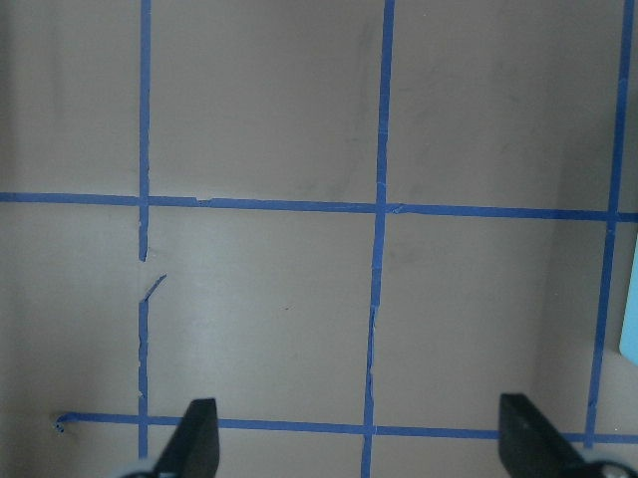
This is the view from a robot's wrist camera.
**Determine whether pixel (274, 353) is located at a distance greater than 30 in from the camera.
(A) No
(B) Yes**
A

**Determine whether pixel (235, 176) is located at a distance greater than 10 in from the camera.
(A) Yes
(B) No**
A

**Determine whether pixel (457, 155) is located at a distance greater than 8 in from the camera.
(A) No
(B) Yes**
B

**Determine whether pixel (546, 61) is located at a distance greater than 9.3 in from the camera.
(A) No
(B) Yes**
B

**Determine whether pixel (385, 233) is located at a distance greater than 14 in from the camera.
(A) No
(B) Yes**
B

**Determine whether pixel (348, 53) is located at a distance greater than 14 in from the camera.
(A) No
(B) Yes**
B

